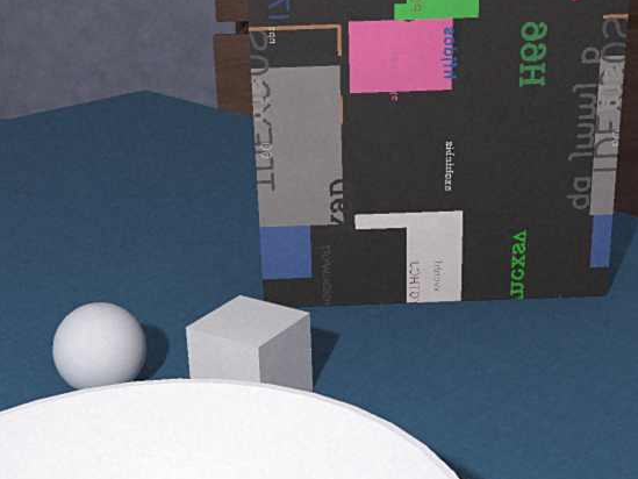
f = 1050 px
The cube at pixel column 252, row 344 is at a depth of 449 millimetres.
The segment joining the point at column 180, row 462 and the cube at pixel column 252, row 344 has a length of 88 millimetres.
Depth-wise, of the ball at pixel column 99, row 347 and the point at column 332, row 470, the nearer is the point at column 332, row 470.
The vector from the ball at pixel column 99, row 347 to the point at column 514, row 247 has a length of 229 millimetres.
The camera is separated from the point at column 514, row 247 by 566 millimetres.
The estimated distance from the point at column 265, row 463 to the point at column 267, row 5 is 246 millimetres.
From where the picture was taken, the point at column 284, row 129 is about 540 millimetres away.
